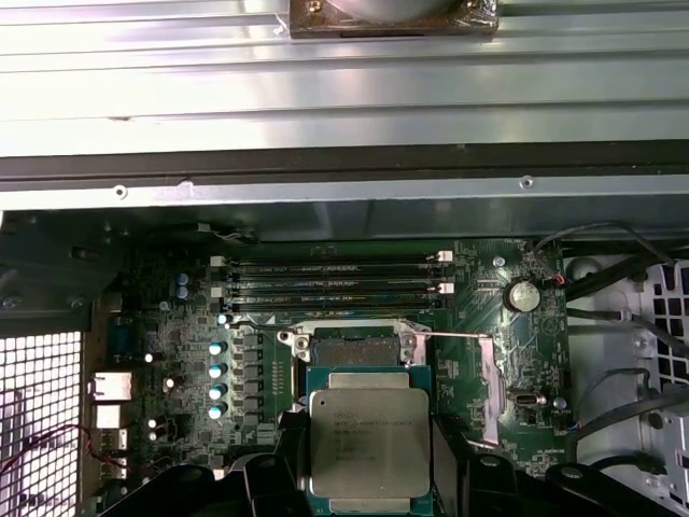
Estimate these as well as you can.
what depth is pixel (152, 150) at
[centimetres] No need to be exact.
32 cm.
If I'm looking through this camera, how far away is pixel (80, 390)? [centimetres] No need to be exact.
25 cm.
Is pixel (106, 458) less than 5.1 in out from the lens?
No.
